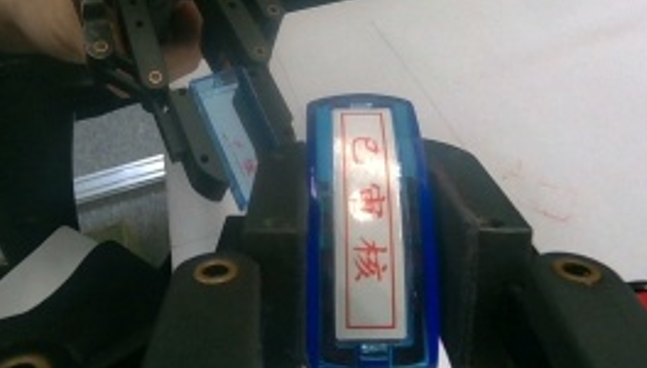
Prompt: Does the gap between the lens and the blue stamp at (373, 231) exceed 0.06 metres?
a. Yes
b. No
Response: a

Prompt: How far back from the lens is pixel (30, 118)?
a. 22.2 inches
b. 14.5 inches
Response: b

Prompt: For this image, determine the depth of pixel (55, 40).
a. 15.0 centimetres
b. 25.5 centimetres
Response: b

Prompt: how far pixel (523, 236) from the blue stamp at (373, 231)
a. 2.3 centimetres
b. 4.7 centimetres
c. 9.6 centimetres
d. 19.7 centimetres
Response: a

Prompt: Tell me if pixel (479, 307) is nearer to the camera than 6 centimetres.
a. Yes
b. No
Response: b

